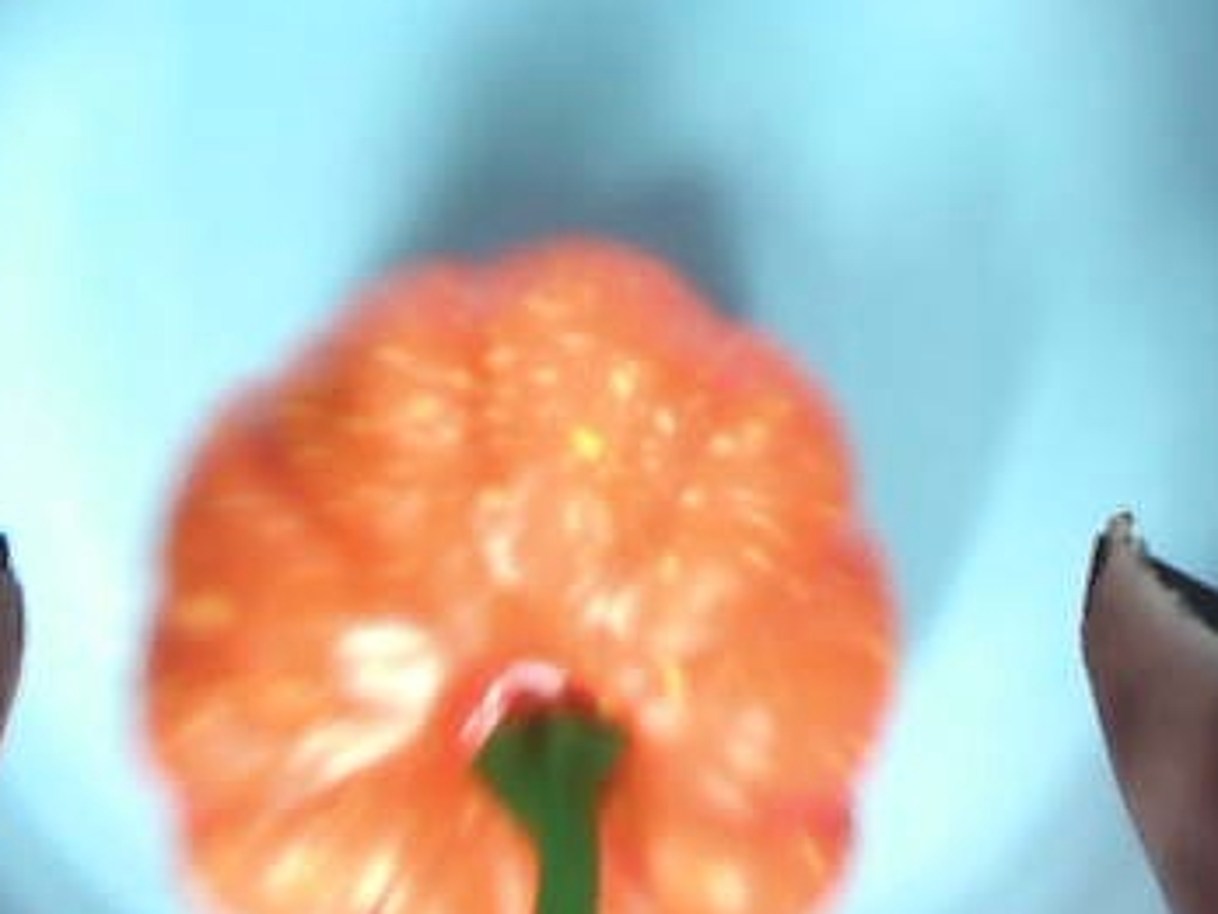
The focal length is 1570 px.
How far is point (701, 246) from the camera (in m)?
0.20
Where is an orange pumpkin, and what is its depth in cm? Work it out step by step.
Pixel: (540, 485)
Edges: (148, 691), (882, 584)
Apparent span = sqrt((882 - 148)**2 + (691 - 584)**2) = 742 px
Real span ~ 7.0 cm
Depth = focal length * real span / apparent span = 1570 * 7.0 / 742 = 14.8 cm
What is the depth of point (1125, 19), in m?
0.18
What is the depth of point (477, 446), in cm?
14.2
